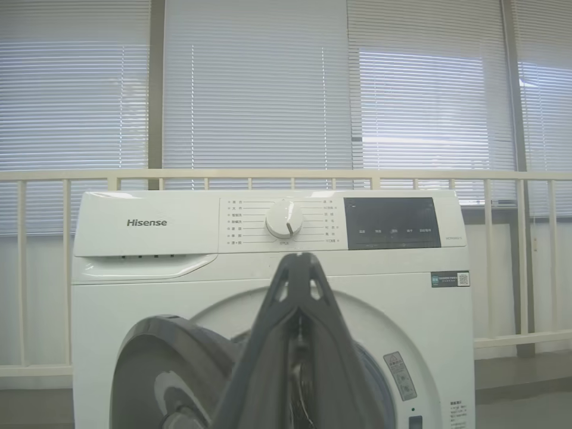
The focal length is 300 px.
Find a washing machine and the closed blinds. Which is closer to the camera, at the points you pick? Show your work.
Washing machine: pixel (164, 279), depth ≈ 38.9 cm
Closed blinds: pixel (260, 89), depth ≈ 137.4 cm
Depths: 38.9 < 137.4
Closer: washing machine
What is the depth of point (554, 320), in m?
1.328
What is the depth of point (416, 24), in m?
1.440
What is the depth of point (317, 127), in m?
1.393
